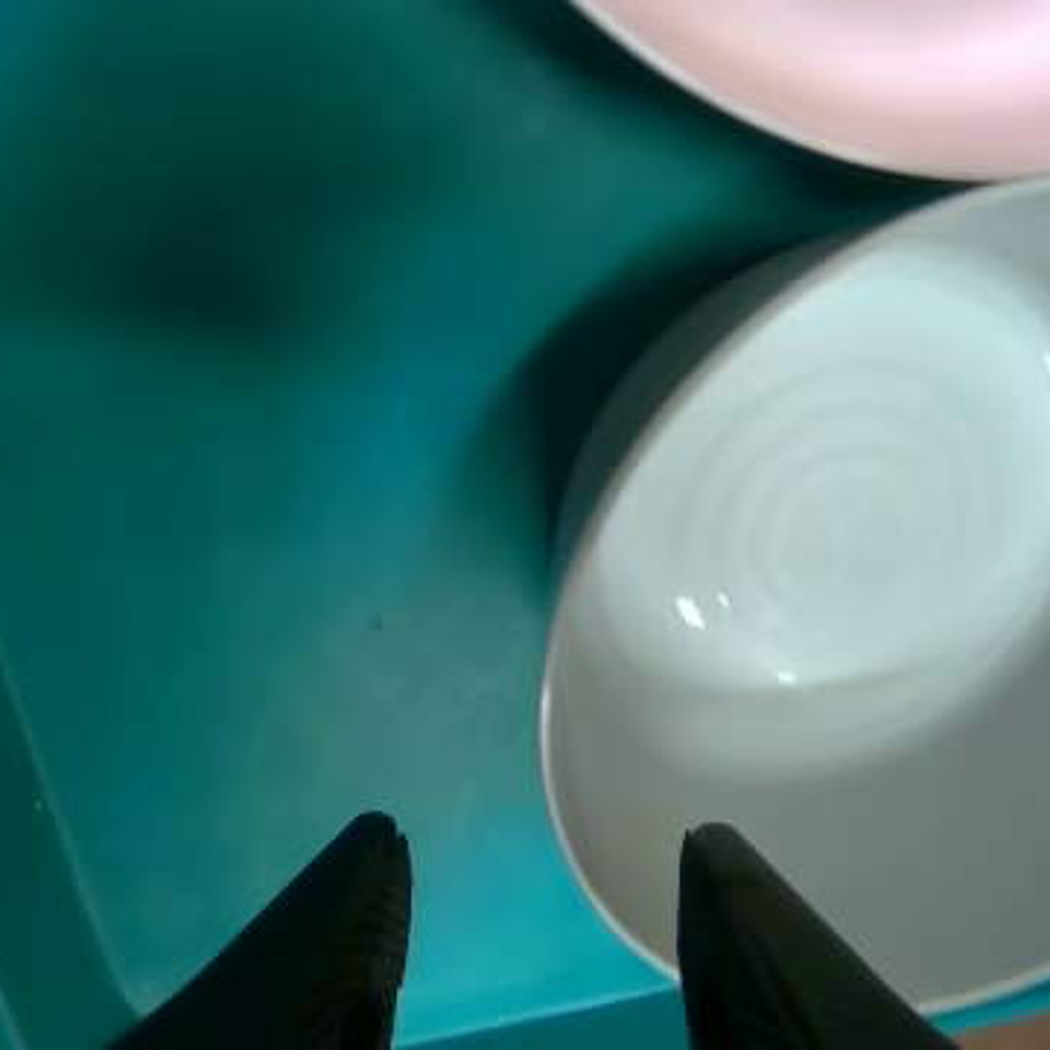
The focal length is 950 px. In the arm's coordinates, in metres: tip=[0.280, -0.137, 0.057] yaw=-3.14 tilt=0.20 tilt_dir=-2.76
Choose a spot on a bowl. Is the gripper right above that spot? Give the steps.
Bowl: at (1007, 476)
Where the gripper would land: (467, 590)
Offset right in the picture ≈ 0.090 m
Offset up in the picture ≈ 0.017 m
Picture right, in the arm's axes = (cos(yaw), sin(yaw)) = (cos(-3.14), sin(-3.14)) = (-1.000, -0.002)
Picture up, in the arm's axes = (-sin(yaw), cos(yaw)) = (0.002, -1.000)
Move = offset right × picture right + offset up × picture up = 0.090 × (-1.000, -0.002) + 0.017 × (0.002, -1.000) = (-0.090, -0.017) m
Target = tip + move = (0.280, -0.137) + (-0.090, -0.017) = (0.190, -0.154) m
Distance to move = √((-0.090)² + (-0.017)²) = 0.092 m
Lined up (within 0.02 m)? 0.092 ≥ 0.02, so no
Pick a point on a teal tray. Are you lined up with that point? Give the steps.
Teal tray: at (167, 290)
Where the gripper would land: (467, 590)
Offset right in the picture ≈ -0.040 m
Offset up in the picture ≈ 0.048 m
Picture right, in the arm's axes = (cos(yaw), sin(yaw)) = (cos(-3.14), sin(-3.14)) = (-1.000, -0.002)
Picture up, in the arm's axes = (-sin(yaw), cos(yaw)) = (0.002, -1.000)
Move = offset right × picture right + offset up × picture up = -0.040 × (-1.000, -0.002) + 0.048 × (0.002, -1.000) = (0.040, -0.048) m
Target = tip + move = (0.280, -0.137) + (0.040, -0.048) = (0.320, -0.185) m
Distance to move = √(0.040² + (-0.048)²) = 0.062 m
Lined up (within 0.02 m)? 0.062 ≥ 0.02, so no
